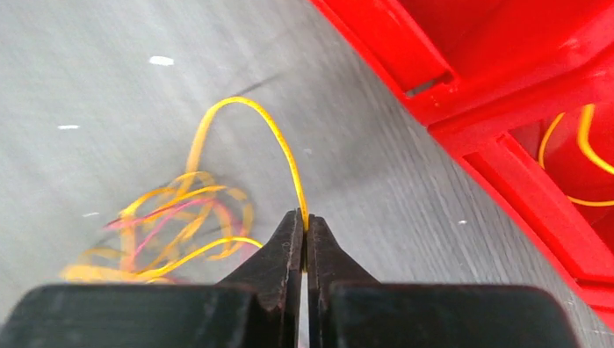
Point x=538, y=39 and point x=499, y=271: which one is nearer to the camera? Point x=538, y=39 is the nearer one.
Tell me the distance from the viewpoint to point x=187, y=39. Depth: 18.0 cm.
Depth-wise, which is further back, point x=506, y=70 or point x=39, y=64? Point x=39, y=64 is farther.
For the log: distance between point x=39, y=64 and point x=56, y=164? That's roughly 5.2 cm.
Give me the range from the camera to point x=163, y=72. 18.6 cm.
